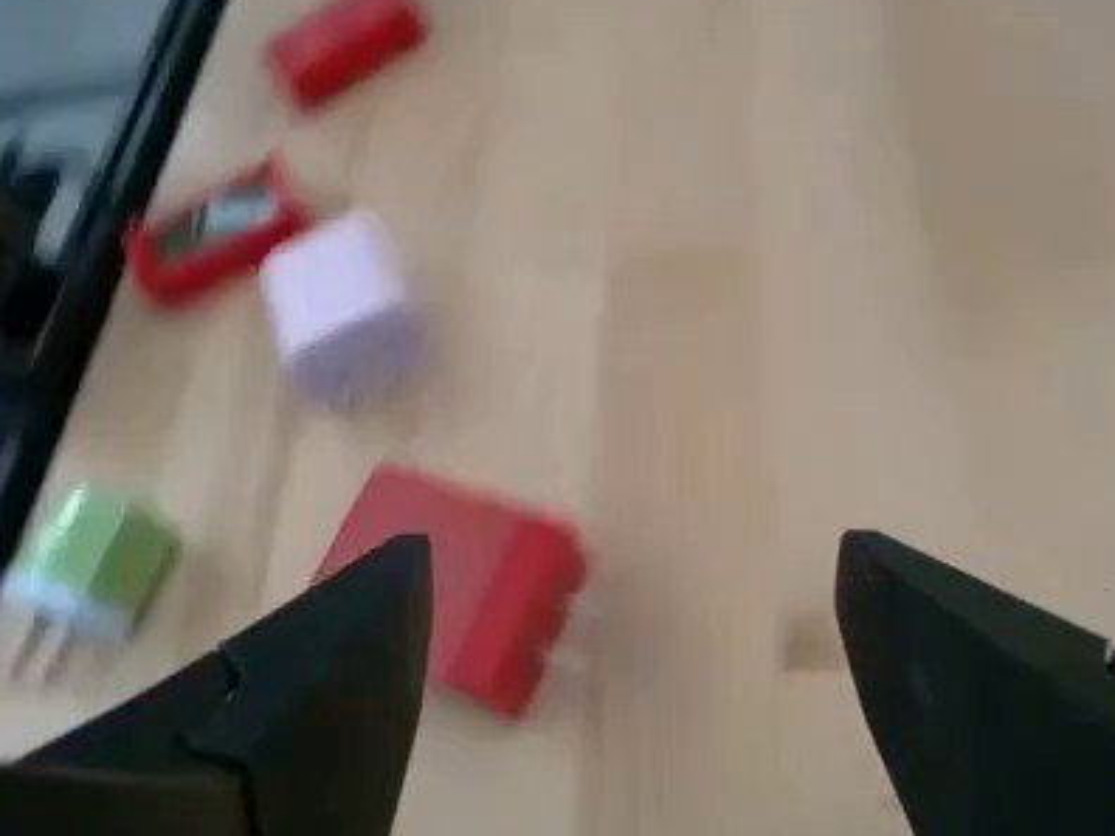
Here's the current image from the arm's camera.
(1) Is it true that the red block at (367,26) is anywhere but the left half of the image?
Solution: no
(2) Suppose the lens faces north horizontally: is the red block at (367,26) more to the west or east of the image centre?
Solution: west
